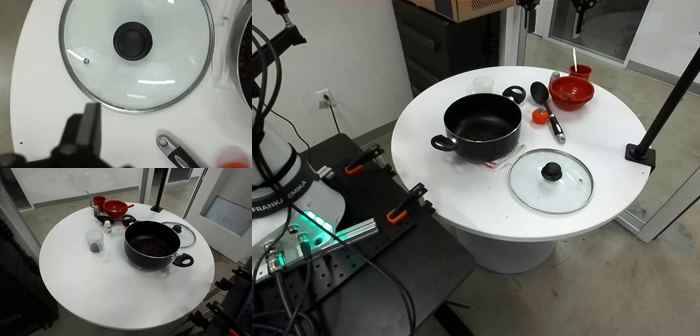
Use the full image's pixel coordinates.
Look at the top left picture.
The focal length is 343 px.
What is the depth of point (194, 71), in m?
0.553
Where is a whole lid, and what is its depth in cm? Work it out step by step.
Location: (166, 53)
Edges: (58, 35), (212, 35)
Size in the image = 212 − 58 = 154 px
Physical size ≈ 25.0 cm
Depth = focal length × physical size / size in the image = 343 × 25.0 / 154 = 55.7 cm
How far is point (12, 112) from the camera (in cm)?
62.5
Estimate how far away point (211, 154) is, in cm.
58.4
